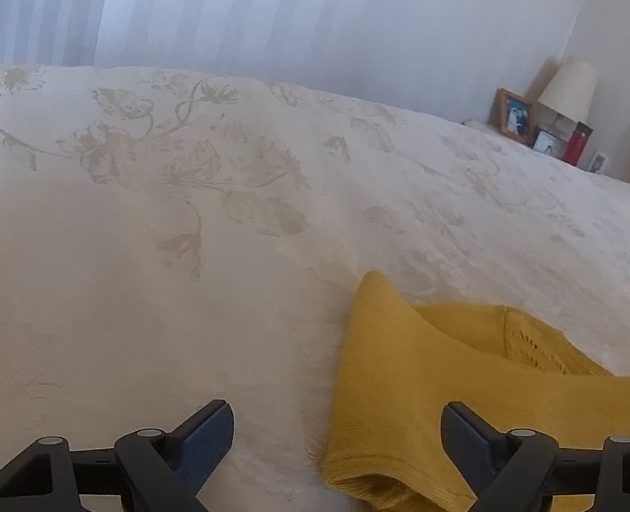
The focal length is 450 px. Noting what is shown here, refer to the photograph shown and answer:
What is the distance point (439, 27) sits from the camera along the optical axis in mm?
1304

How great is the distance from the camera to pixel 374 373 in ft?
0.626

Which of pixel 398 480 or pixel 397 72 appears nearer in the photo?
pixel 398 480

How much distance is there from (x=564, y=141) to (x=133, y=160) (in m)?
1.472

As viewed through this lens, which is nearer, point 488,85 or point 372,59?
point 372,59

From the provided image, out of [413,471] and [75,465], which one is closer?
[75,465]

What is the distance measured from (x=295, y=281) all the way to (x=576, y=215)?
51.6 centimetres

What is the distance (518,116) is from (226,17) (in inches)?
43.09

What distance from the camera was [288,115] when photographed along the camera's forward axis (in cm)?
44.8

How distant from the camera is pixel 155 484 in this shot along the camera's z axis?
2.89 inches

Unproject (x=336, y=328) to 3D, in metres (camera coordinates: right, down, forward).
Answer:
(0.012, 0.038, 0.239)

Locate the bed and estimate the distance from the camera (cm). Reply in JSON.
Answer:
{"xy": [161, 265], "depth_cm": 23.6}

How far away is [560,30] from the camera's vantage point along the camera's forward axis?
148.4 centimetres

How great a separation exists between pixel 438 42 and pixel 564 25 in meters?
0.673

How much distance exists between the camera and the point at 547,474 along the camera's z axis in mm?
75

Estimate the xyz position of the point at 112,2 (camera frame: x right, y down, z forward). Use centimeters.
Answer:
(-48.8, -62.4, 89.2)

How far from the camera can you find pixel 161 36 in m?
0.999

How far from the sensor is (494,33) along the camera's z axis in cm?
139.2
